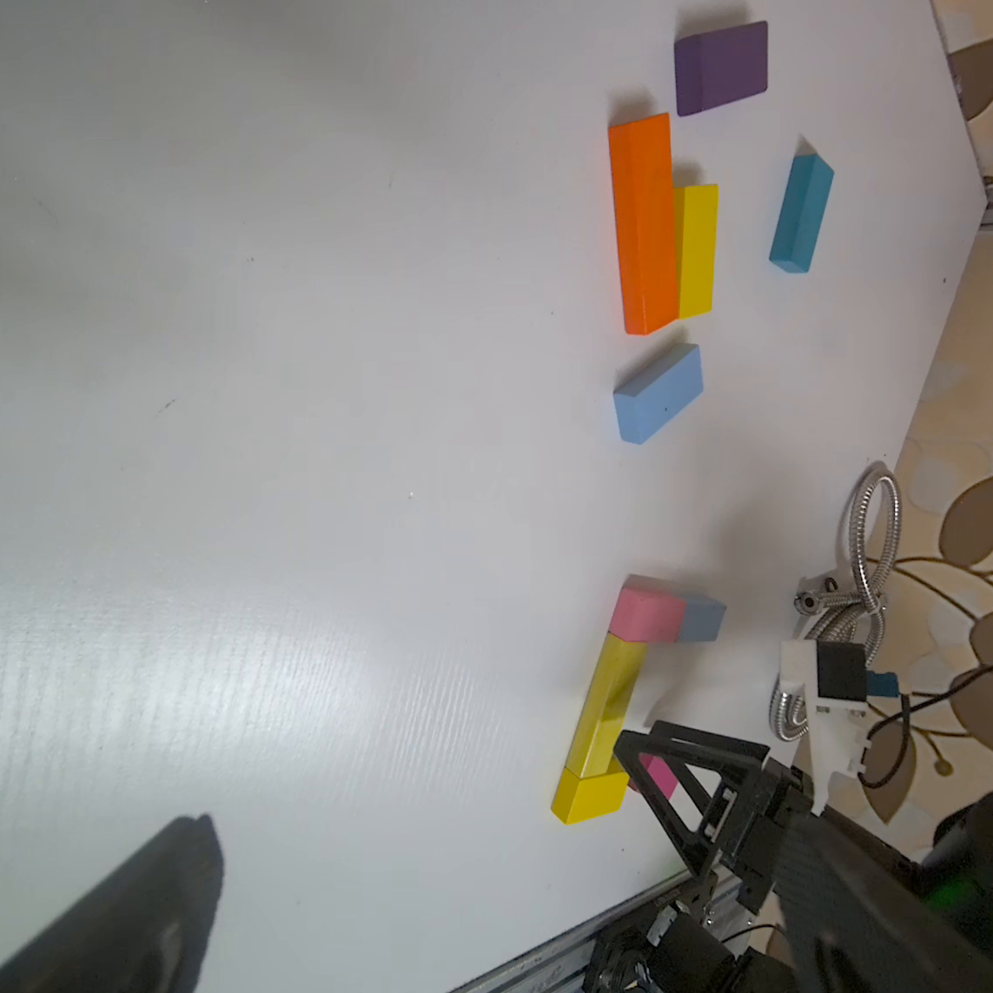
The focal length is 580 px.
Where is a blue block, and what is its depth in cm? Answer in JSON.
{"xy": [667, 385], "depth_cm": 32.1}
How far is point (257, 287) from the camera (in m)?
0.190
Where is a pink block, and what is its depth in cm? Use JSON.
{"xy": [650, 613], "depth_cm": 37.1}
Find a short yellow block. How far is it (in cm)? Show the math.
Position in the image: (620, 660)
Opposite edges: (583, 777), (627, 641)
Apparent size = √((627 − 583)² + (777 − 641)²) = 143 px
True size ≈ 8.7 cm
Distance = focal length × true size / apparent size = 580 × 8.7 / 143 = 35.3 cm
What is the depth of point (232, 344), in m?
0.190
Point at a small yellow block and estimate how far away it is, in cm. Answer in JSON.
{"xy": [696, 201], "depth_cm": 29.5}
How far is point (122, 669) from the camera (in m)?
0.194
